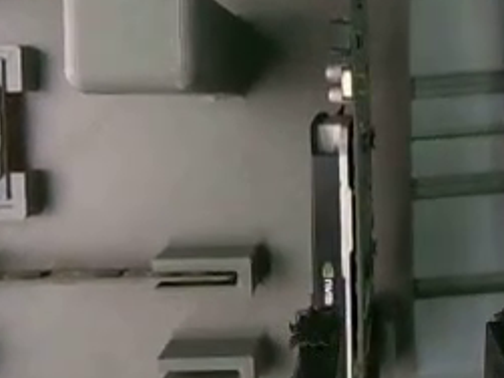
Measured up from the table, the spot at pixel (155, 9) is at 13.9cm.
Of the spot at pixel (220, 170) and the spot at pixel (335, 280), the spot at pixel (220, 170) is lower.
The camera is 30.1cm above the table.
